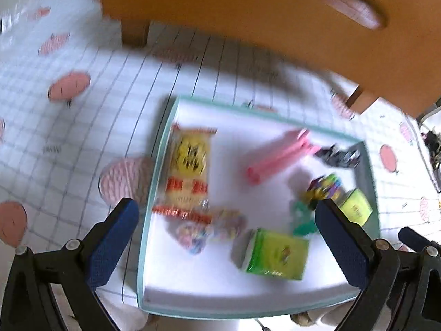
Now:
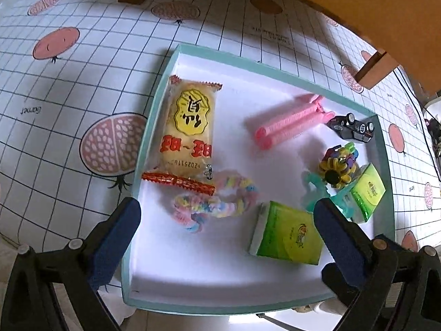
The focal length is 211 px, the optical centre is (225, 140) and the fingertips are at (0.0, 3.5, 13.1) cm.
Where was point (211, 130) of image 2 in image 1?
[207, 171]
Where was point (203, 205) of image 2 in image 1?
[201, 232]
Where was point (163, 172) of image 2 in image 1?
[169, 206]
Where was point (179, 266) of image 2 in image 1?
[184, 281]
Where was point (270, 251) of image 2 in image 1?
[258, 269]
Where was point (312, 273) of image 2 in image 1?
[297, 287]
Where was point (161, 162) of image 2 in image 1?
[167, 199]
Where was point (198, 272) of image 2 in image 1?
[200, 286]
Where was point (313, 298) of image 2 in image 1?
[301, 308]
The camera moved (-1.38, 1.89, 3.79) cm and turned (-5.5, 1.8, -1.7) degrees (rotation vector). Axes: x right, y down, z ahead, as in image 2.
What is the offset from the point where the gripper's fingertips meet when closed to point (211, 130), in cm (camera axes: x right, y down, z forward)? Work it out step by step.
Match in image 1: (207, 171)
Lens distortion: small
Without the rotation = (207, 171) rotated by (5.5, -1.8, 1.7) degrees = (200, 150)
Shift in y = 150 − 130 = 20 px
Pixels from centre = 150 − 140 = 10 px
Depth = (focal length × move down − pixels from centre × move ahead) / shift = (211 × 1.89 − 10 × 3.79) / 20 = (398.79 − 37.9) / 20 = 360.89 / 20 = 18.0 cm
Right of the camera = (x − centre x) × depth / focal length = (211 − 225) × 18.0 / 211 = -1.2 cm
Down from the camera = (y − centre y) × depth / focal length = (130 − 140) × 18.0 / 211 = -0.9 cm
From the fingertips = (right, down, depth) − fingertips = (-1.2, -0.9, 18.0) − (0.0, 3.5, 13.1) = (-1.2, -4.4, 4.9) cm
Is that point where the fingertips would close? no
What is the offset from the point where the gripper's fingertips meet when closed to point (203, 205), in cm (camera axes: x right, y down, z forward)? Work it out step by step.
Match in image 1: (201, 232)
Lens distortion: too large to triangulate
Estimated depth ≈ 14.4 cm
Right of the camera ≈ -1.6 cm
Down from the camera ≈ 4.6 cm
From the fingertips = (right, down, depth) − fingertips = (-1.6, 4.6, 14.4) − (0.0, 3.5, 13.1) = (-1.6, 1.1, 1.3) cm
Is that point where the fingertips would close? maybe
